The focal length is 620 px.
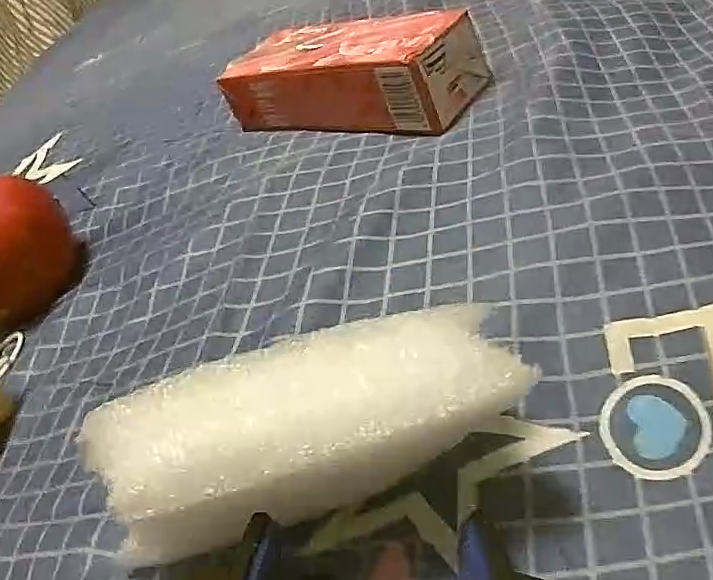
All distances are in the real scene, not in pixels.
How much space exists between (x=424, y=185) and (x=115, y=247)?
5.68 inches

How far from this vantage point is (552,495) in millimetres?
117

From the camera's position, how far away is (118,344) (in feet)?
0.69

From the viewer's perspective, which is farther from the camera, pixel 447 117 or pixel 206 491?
pixel 447 117

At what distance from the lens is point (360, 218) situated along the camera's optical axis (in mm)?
209

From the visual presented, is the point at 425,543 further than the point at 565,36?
No

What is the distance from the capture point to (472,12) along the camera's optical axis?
31.5 centimetres

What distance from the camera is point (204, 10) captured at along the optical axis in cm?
54.8

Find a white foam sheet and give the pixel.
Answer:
[299,426]

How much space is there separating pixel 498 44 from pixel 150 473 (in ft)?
0.82

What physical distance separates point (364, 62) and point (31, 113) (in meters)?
0.47

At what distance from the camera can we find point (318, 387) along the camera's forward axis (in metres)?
0.10

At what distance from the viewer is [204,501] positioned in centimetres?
10.2

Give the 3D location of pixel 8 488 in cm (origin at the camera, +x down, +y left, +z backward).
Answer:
(6.3, 11.8, -17.6)

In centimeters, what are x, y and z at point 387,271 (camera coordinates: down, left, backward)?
(-0.6, -0.9, -18.5)

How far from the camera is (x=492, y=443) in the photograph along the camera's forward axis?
5.14 inches

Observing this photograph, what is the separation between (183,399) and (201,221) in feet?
0.50

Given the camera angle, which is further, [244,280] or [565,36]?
[565,36]
